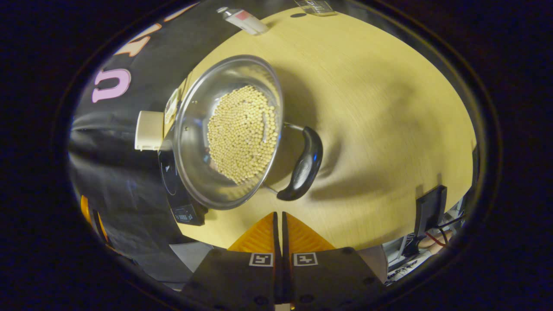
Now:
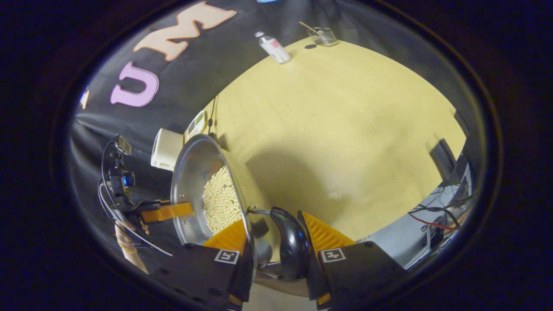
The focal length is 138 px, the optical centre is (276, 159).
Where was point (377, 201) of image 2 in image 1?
[319, 229]
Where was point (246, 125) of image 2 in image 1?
hidden
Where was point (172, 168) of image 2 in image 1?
[155, 147]
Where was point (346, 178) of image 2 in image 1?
hidden
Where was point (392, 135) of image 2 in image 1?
[369, 156]
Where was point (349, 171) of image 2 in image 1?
hidden
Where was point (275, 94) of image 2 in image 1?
hidden
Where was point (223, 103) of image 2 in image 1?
[194, 82]
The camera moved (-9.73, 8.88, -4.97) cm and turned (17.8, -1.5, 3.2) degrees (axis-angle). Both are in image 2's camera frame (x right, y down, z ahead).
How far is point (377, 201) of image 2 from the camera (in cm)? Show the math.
In image 1: (319, 229)
Lens distortion: too large to triangulate
Estimated depth: about 18.8 cm
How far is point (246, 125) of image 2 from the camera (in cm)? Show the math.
In image 1: hidden, so can't triangulate
Estimated depth: about 41.5 cm
